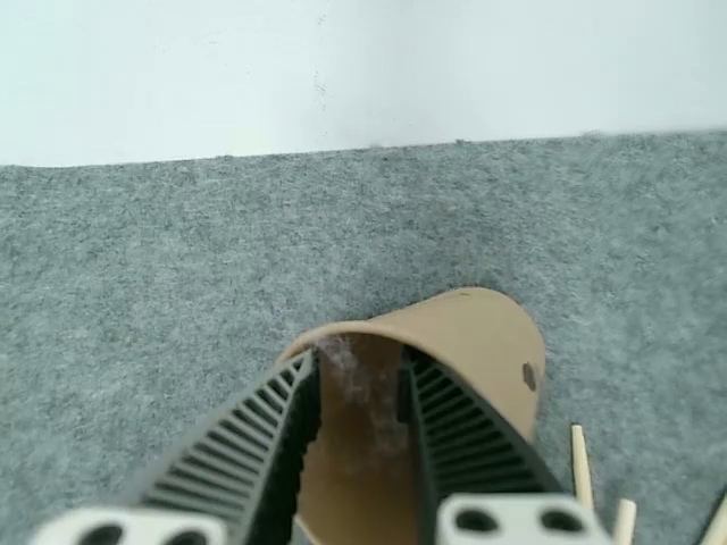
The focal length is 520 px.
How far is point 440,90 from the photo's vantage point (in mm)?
228

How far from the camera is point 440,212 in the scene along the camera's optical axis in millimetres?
224

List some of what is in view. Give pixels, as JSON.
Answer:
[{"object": "paper cup", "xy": [476, 341]}]

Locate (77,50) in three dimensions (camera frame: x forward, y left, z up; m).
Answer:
(0.235, 0.124, 0.099)

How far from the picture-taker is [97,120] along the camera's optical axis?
0.23 metres

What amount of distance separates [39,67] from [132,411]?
162mm

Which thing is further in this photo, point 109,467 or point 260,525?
point 109,467

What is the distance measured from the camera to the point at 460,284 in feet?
0.73

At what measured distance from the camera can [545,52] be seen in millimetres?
229

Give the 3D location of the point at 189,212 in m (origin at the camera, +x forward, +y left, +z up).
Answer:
(0.223, 0.070, 0.024)

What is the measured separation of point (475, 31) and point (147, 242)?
16.9 centimetres

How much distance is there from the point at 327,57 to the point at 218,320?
0.12 metres

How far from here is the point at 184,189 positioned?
0.745 ft

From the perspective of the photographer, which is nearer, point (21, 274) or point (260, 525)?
point (260, 525)

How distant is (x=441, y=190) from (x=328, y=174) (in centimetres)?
5.0

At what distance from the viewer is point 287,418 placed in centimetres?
10.2

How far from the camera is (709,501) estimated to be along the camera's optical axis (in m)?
0.20
